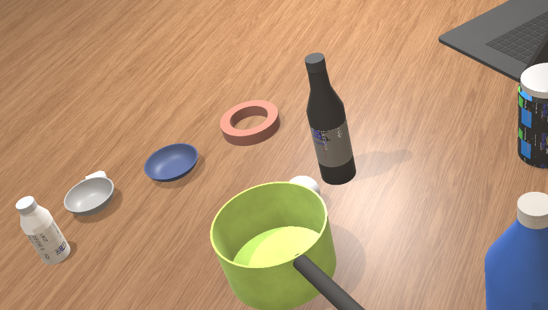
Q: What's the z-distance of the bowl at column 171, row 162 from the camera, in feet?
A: 4.1
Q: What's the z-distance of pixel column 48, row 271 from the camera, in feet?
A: 3.6
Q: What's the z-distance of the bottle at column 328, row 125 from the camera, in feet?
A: 3.4
